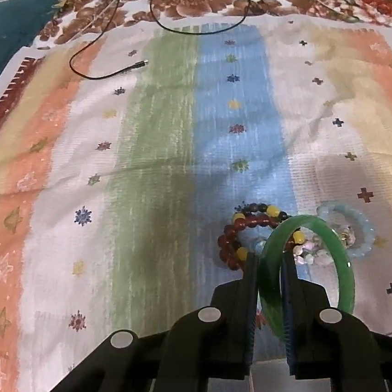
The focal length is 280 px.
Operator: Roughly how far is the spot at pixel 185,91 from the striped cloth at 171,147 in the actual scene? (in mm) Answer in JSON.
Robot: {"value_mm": 109}
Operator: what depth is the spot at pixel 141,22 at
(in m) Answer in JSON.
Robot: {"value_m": 0.564}
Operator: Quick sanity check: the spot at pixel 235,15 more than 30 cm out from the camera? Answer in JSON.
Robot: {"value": true}
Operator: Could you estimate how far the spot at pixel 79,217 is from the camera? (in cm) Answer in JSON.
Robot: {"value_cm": 31.2}
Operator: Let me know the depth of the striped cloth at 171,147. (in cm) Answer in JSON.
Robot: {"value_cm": 35.5}
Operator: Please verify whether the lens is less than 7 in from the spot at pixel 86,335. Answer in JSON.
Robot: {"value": false}
